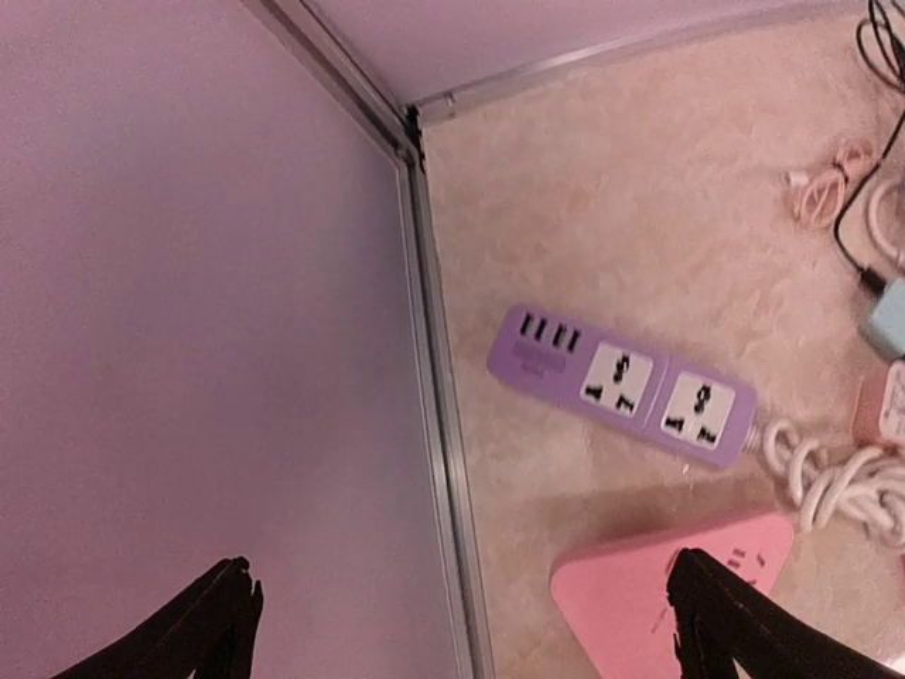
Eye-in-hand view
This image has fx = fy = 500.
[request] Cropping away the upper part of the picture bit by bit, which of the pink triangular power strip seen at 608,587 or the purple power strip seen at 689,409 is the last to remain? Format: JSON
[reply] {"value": "the pink triangular power strip"}
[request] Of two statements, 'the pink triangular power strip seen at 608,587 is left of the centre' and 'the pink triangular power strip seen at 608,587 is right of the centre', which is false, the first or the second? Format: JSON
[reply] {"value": "the first"}
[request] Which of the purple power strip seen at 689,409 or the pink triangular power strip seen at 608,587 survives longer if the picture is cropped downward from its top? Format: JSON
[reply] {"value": "the pink triangular power strip"}
